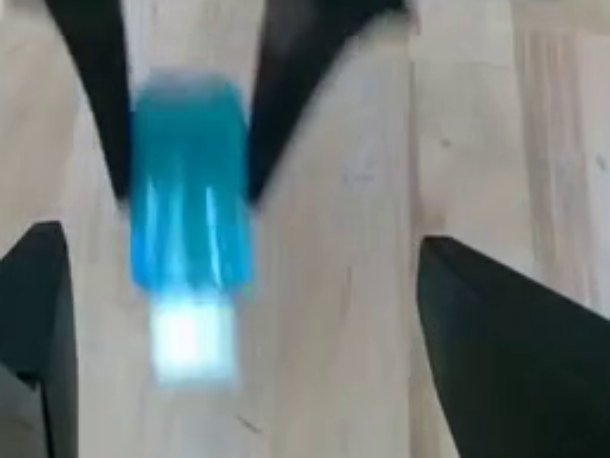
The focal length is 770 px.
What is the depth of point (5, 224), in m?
0.309
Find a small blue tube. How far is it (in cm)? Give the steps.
Location: (191, 214)
Edges: (131, 229), (248, 229)
Span in pixels = 248 - 131 = 117 px
Real span ≈ 3.3 cm
Distance = focal length × real span / span in pixels = 770 × 3.3 / 117 = 21.7 cm
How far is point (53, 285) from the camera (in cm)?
8.5
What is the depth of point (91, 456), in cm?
5.9
